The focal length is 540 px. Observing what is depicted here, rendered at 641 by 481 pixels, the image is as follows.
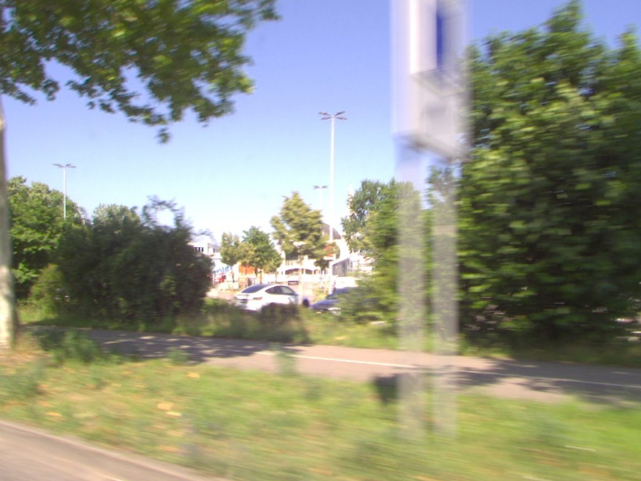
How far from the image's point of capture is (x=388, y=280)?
501 inches

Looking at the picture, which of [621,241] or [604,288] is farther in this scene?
[604,288]

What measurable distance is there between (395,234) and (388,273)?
1068mm

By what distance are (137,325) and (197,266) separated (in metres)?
2.60

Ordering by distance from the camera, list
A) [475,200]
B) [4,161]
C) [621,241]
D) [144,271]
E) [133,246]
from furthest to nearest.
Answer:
[133,246], [144,271], [475,200], [4,161], [621,241]

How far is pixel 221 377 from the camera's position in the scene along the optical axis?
25.8 ft

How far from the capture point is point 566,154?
9.90 metres

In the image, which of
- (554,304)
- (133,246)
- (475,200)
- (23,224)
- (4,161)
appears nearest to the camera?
(4,161)

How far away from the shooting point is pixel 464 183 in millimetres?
11608

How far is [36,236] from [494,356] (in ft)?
65.4

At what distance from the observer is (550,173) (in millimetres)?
10615

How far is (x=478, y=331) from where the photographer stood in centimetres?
1186

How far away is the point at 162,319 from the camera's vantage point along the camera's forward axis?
56.8 ft

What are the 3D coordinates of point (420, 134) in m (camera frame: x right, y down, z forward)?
(0.72, -0.73, 3.98)

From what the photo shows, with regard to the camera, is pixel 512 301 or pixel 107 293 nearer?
pixel 512 301

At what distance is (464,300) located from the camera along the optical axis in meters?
11.2

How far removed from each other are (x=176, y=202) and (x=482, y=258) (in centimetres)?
1150

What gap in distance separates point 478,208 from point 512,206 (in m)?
1.66

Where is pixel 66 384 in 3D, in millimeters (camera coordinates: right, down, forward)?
(-3545, 1930, 7315)

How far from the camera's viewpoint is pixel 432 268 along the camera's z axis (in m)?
12.0

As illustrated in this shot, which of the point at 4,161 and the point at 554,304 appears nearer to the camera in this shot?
the point at 4,161

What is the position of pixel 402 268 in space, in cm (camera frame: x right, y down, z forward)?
(194, 67, 1285)

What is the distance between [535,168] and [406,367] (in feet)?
15.0
